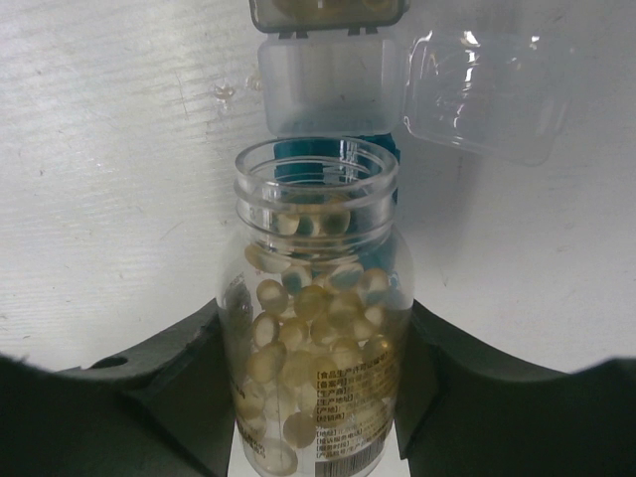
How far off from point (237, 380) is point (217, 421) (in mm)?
12

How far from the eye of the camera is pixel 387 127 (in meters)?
0.135

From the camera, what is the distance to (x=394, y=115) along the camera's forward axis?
0.435 ft

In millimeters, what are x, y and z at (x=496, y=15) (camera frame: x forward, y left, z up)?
(112, -52, 66)

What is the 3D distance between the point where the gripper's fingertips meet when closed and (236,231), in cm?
4.5

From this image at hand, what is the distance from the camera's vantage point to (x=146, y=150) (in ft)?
0.479

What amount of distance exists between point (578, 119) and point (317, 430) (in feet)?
0.424

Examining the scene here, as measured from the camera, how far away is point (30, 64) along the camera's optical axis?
129 mm

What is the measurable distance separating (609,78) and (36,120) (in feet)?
0.647

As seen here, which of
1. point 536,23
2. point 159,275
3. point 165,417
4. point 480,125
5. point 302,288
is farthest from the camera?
point 159,275

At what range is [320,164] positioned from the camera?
0.105 meters

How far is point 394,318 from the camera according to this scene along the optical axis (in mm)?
97

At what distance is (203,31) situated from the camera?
0.392ft

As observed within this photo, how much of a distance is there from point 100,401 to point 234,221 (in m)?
0.120

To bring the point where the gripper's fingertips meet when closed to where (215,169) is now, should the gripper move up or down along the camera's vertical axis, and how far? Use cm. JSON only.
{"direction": "up", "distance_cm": 4.5}

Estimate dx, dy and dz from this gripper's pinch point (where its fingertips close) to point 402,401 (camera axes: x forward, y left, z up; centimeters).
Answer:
(-3.9, -2.5, -2.8)

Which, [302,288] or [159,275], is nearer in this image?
[302,288]

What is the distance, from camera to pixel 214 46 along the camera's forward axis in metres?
0.122

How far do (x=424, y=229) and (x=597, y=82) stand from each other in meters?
0.075

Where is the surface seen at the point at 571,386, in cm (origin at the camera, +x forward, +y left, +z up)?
(4.2, -2.8, -1.6)

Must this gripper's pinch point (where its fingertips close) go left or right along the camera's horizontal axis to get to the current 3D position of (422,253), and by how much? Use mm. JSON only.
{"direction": "right", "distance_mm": 47}

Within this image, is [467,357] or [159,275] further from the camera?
[159,275]

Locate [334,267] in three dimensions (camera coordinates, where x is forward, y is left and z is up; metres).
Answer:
(0.089, -0.003, -0.006)

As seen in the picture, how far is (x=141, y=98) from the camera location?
134 mm

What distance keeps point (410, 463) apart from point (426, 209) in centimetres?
9.2

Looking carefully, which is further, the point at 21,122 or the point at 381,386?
the point at 21,122

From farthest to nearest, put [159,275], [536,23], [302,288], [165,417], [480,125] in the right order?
[159,275], [480,125], [536,23], [302,288], [165,417]
